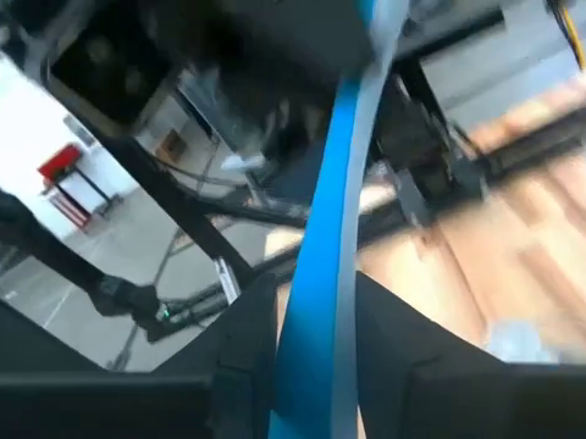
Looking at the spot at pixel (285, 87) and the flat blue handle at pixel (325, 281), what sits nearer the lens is the flat blue handle at pixel (325, 281).
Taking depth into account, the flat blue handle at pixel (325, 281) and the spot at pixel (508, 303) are 17.6in apart.
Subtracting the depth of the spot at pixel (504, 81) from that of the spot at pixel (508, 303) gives -80.1in.
